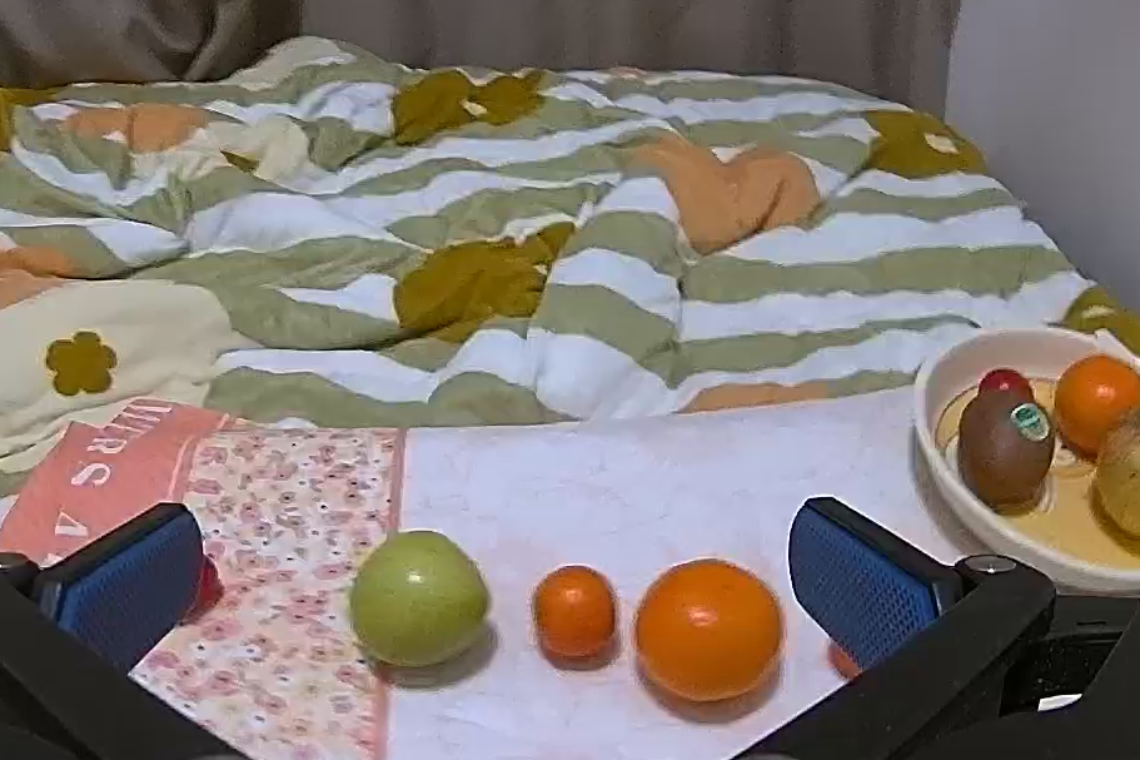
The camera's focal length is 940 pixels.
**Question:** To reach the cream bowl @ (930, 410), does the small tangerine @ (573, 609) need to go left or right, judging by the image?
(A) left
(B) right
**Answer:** B

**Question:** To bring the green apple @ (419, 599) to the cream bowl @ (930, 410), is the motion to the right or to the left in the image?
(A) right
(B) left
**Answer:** A

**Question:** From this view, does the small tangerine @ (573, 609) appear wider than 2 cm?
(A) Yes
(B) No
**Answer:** A

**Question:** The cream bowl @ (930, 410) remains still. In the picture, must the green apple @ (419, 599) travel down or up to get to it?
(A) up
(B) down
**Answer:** A

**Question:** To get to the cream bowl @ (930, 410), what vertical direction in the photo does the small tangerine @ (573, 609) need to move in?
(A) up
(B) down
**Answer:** A

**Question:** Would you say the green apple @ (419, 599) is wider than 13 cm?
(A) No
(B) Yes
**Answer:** A

